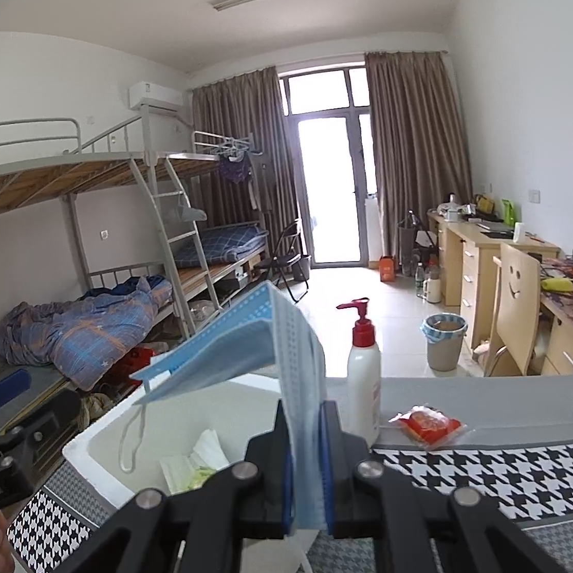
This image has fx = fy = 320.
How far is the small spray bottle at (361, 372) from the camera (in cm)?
36.7
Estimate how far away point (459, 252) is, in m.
2.272
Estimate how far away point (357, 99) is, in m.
3.083
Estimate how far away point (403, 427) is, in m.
0.410
